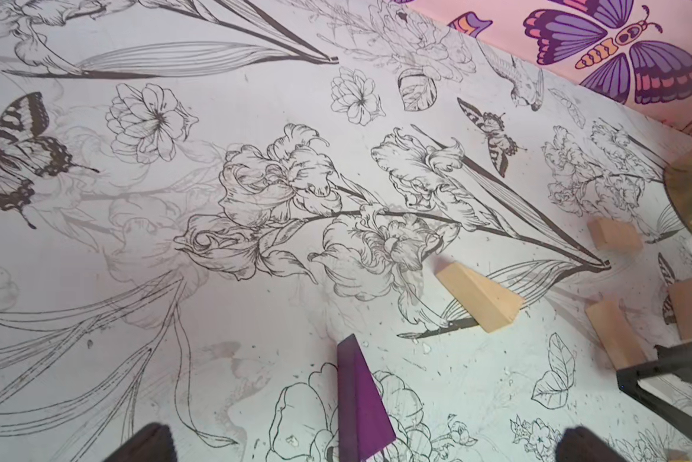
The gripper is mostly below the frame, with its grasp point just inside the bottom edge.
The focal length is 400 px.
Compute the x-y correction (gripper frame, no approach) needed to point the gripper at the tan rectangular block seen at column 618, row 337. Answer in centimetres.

right 23.4; down 16.9

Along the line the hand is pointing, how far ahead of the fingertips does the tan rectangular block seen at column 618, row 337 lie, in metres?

0.224

